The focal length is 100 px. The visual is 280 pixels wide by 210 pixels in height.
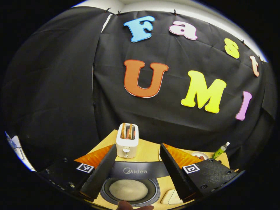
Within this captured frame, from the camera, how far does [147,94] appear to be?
646mm

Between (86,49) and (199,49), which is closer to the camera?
(199,49)

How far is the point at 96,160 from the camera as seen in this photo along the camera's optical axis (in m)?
0.085

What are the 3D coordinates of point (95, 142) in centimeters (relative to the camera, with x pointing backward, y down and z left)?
(-85.6, 46.1, 49.1)

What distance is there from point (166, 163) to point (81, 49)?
0.813 m

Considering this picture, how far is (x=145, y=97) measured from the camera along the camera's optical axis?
2.147ft

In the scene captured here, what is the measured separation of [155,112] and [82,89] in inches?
23.27

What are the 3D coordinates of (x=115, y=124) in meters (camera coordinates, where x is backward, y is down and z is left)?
(-0.789, 0.192, 0.219)

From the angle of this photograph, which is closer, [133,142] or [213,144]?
[133,142]

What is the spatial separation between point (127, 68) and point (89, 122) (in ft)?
2.016

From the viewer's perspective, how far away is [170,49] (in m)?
0.508

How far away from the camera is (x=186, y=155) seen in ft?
0.308

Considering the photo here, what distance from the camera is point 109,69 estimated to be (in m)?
0.634

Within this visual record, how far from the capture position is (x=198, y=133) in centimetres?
60.1

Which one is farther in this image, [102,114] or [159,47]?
[102,114]

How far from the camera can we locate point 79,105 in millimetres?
628

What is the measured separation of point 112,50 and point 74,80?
0.388 m
